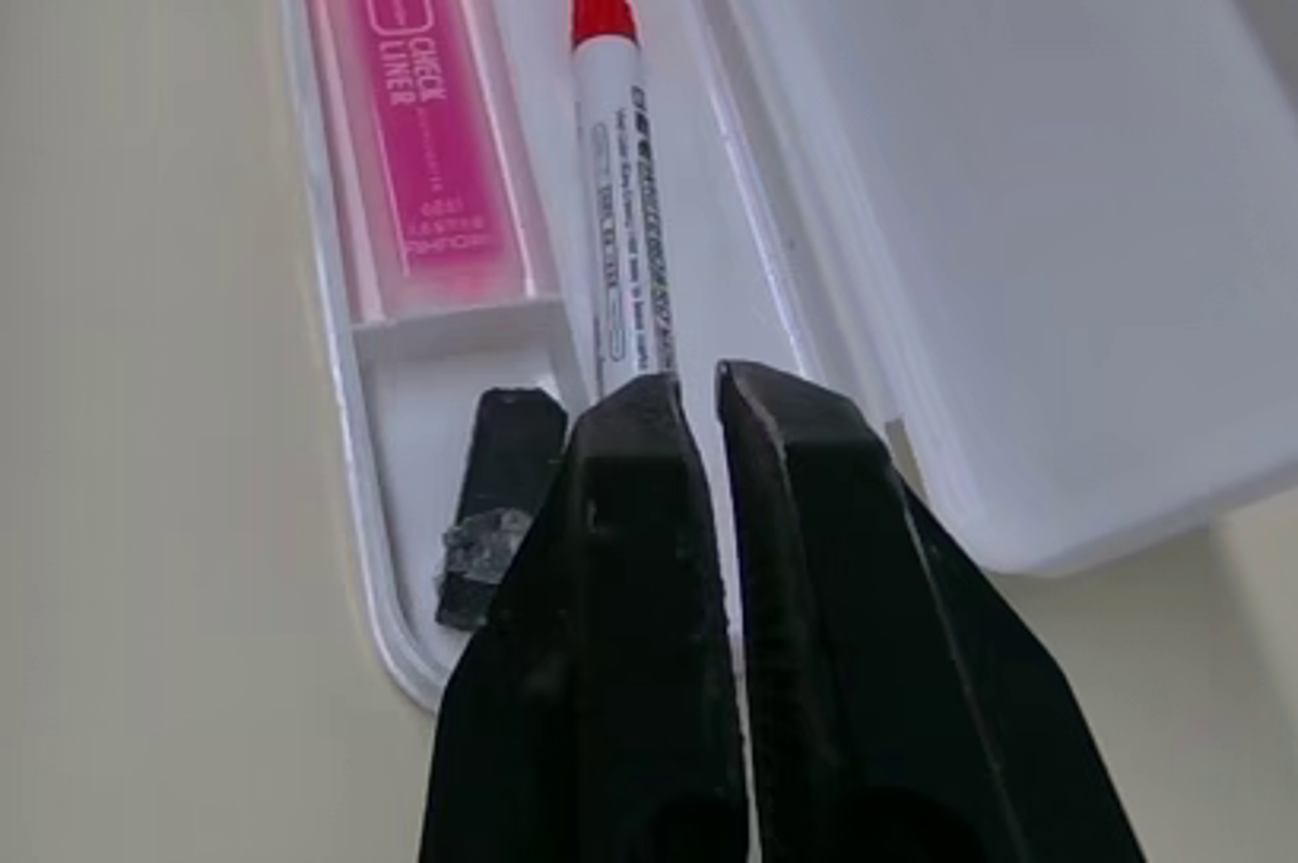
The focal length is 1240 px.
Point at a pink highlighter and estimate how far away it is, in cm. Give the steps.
Pixel: (420, 150)
Edge pixels: (339, 83), (474, 50)
Size in the image = √((474 − 339)² + (83 − 50)²) = 139 px
Real size ≈ 2.6 cm
Depth = focal length × real size / size in the image = 1240 × 2.6 / 139 = 23.2 cm
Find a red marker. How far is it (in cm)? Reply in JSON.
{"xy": [617, 160], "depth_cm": 23.5}
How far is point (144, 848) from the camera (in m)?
0.18
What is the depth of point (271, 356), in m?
0.21
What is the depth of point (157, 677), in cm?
18.6
